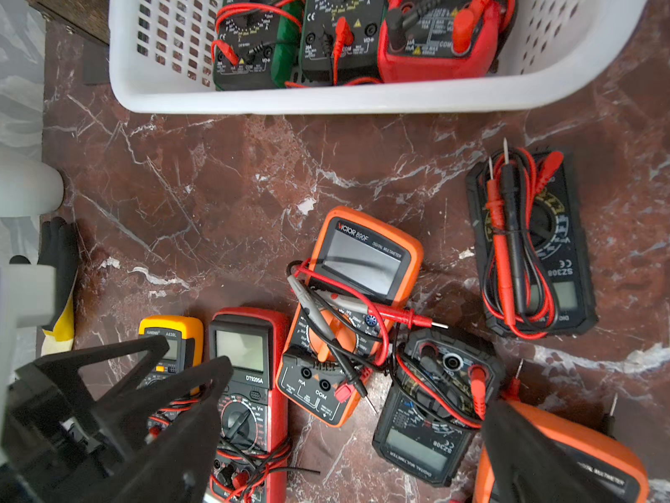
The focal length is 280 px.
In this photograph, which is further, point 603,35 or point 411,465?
point 411,465

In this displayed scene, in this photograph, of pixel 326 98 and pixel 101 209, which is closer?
pixel 326 98

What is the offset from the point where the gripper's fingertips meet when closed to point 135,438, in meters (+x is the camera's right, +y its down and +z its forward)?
(-0.108, 0.039, 0.056)

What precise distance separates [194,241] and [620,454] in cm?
41.9

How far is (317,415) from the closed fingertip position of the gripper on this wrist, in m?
0.179

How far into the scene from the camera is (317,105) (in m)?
0.164

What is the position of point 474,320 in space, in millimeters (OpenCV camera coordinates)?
(115, 53, 226)

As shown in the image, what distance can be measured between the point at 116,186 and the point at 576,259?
544 millimetres

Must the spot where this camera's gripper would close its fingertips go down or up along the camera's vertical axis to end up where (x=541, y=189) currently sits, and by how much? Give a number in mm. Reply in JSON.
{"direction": "up", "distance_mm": 87}

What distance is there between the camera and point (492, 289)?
0.191 m

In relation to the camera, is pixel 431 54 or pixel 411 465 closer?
pixel 431 54

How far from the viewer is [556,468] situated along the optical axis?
6.3cm

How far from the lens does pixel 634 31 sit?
179 mm

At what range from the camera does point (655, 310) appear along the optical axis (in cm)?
17.8

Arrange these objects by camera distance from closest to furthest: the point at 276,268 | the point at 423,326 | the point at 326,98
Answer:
1. the point at 326,98
2. the point at 423,326
3. the point at 276,268

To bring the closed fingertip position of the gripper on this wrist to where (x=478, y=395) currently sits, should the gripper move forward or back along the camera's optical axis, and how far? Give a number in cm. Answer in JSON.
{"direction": "forward", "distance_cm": 7.9}

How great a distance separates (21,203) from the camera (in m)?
0.441

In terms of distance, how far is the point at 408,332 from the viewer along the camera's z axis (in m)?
0.206

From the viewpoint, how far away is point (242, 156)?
0.325m

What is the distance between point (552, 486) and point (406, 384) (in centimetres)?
14.9

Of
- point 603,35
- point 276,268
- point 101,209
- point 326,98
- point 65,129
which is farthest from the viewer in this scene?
point 65,129

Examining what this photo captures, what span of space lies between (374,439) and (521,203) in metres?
0.199

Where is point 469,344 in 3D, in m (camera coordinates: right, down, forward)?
(0.091, 0.059, 0.187)

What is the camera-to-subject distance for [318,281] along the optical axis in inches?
9.01

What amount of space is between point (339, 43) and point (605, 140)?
0.201m

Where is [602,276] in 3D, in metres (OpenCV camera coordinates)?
(0.189, 0.017, 0.189)

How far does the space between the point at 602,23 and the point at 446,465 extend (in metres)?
0.257
